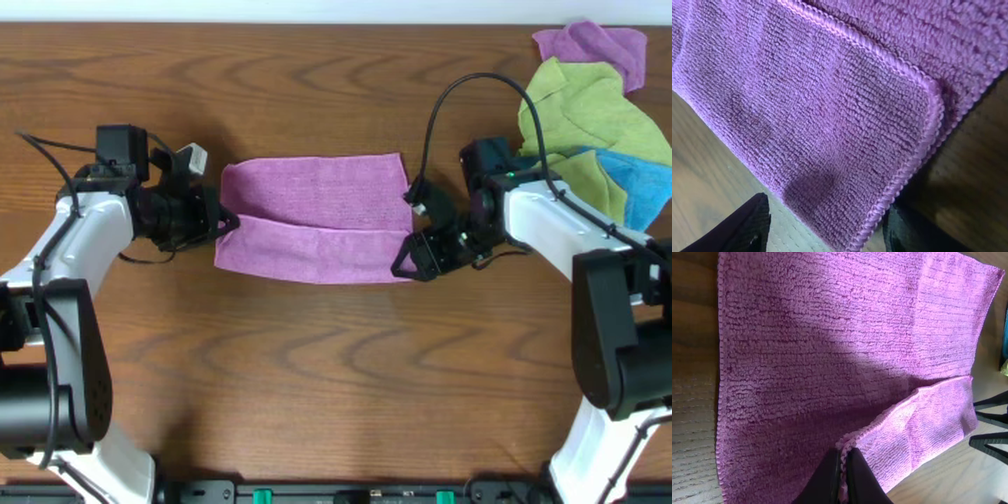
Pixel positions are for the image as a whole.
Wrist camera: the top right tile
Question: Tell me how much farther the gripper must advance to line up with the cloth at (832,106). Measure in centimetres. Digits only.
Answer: 1.8

